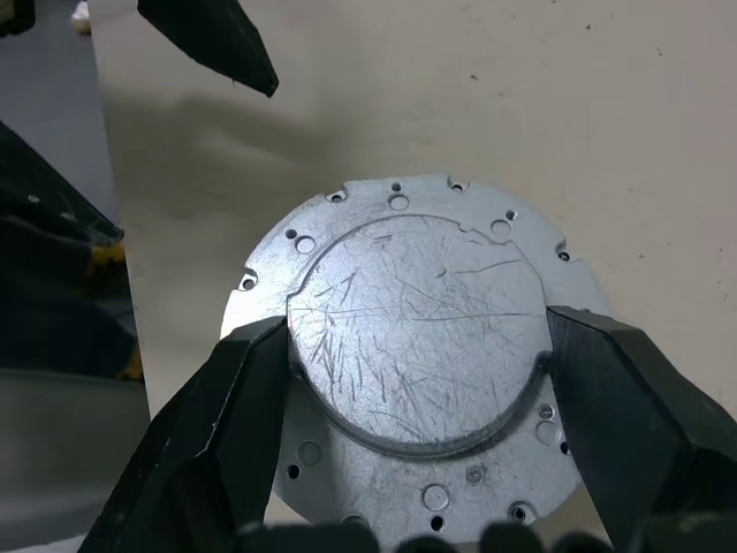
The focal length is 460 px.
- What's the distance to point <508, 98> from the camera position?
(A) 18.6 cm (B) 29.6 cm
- A
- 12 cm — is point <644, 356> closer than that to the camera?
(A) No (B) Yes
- B
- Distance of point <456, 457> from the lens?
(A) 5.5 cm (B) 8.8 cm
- B
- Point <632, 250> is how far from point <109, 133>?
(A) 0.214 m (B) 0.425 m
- A
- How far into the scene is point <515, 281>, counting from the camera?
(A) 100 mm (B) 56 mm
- A
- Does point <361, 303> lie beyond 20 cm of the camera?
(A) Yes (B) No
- B
